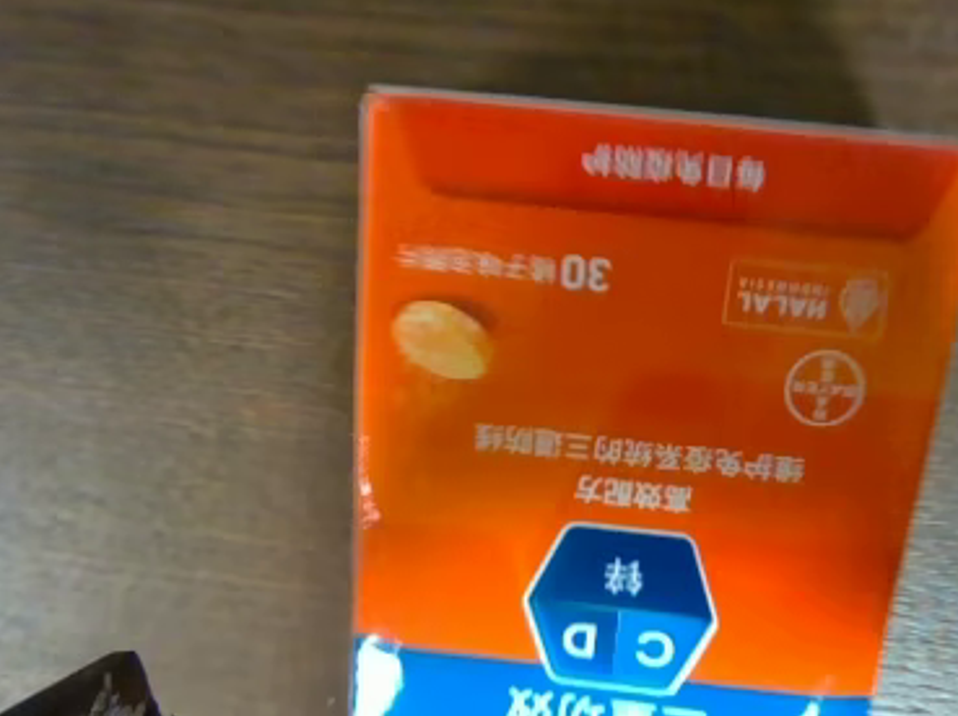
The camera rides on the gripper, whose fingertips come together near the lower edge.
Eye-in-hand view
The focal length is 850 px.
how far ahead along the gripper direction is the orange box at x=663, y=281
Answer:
Around 1.9 cm.
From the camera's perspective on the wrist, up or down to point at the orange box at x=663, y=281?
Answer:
Up.
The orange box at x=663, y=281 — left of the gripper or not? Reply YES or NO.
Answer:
NO.
